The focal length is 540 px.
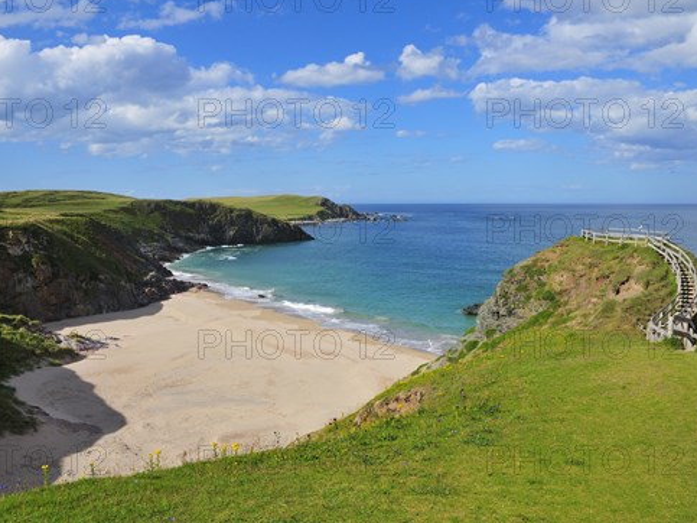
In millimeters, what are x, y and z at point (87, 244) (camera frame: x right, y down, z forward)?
(-34383, -2145, 69925)

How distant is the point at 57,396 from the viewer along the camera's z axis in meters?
34.3

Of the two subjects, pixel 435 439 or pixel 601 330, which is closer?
pixel 435 439

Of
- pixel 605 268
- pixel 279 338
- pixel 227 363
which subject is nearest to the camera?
pixel 605 268

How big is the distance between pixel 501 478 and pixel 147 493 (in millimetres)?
9071

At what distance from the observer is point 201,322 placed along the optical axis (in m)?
58.5

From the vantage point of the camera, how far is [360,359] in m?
46.2

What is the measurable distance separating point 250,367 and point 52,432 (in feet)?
52.7

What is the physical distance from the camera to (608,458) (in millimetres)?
14309

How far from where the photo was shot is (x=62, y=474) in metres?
24.4

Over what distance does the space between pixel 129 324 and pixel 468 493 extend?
168 feet

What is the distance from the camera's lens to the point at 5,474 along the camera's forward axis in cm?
2361

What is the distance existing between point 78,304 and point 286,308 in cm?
2444

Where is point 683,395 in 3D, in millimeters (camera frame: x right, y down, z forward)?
(10720, 4288, 17319)

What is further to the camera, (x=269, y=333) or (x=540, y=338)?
(x=269, y=333)

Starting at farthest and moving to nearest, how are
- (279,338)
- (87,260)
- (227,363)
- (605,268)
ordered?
(87,260) → (279,338) → (227,363) → (605,268)

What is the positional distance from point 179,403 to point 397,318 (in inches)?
1318

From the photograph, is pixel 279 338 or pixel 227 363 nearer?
pixel 227 363

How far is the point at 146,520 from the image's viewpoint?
39.7 ft

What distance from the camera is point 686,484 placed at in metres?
12.8

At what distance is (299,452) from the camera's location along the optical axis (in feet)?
55.3

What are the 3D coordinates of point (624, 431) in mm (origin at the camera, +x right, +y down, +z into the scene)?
(8014, 4944, 15684)

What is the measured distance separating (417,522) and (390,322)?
49.9 metres
